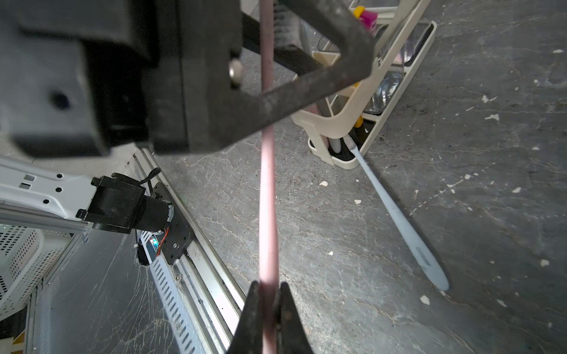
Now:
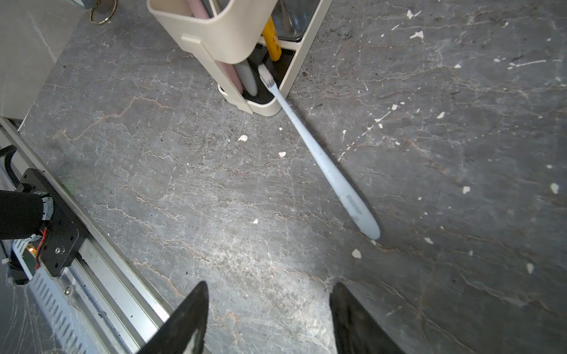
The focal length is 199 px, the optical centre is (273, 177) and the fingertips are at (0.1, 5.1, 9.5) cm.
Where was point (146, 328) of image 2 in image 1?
[233, 321]
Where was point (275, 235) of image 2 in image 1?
[348, 268]
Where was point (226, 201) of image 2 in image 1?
[306, 232]
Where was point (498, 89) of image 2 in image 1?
out of view
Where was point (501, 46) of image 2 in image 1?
out of view
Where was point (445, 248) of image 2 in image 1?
[520, 314]
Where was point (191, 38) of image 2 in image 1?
[307, 122]
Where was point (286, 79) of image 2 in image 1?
[365, 143]
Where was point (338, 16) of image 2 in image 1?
[415, 95]
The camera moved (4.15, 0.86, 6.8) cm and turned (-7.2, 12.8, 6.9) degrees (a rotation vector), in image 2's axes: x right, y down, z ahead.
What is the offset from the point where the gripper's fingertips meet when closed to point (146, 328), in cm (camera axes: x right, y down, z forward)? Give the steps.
In image 1: (233, 321)
Lens distortion: small
Corrected for the turn = (233, 321) rotated by (7.2, -12.8, -6.9) degrees = (206, 299)
Shift in x = 206 - 146 = 60 px
Pixels from centre = 206 - 273 = -67 px
Depth = (focal length * move right - pixels from centre * move ahead) / shift = (199 * 4.15 - (-67) * 6.8) / 60 = (825.85 - (-455.6)) / 60 = 1281.45 / 60 = 21.4 cm
Right of the camera ≈ -13.6 cm
Down from the camera ≈ 15.2 cm
From the fingertips = (right, down, depth) - fingertips = (-13.6, 15.2, 21.4) - (0.1, 5.1, 9.5) = (-13.7, 10.1, 11.9) cm
Is that point where the fingertips would close? no
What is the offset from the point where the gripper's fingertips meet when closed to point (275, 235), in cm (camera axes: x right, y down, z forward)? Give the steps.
In image 1: (348, 268)
Lens distortion: small
Corrected for the turn = (348, 268) rotated by (7.2, -12.8, -6.9) degrees = (306, 229)
Shift in x = 306 - 275 = 31 px
Pixels from centre = 306 - 273 = 33 px
Depth = (focal length * move right - pixels from centre * move ahead) / shift = (199 * 4.15 - 33 * 6.8) / 31 = (825.85 - 224.4) / 31 = 601.45 / 31 = 19.4 cm
Right of the camera ≈ 0.3 cm
Down from the camera ≈ 5.3 cm
From the fingertips = (right, down, depth) - fingertips = (0.3, 5.3, 19.4) - (0.1, 5.1, 9.5) = (0.2, 0.2, 9.9) cm
Is that point where the fingertips would close? no
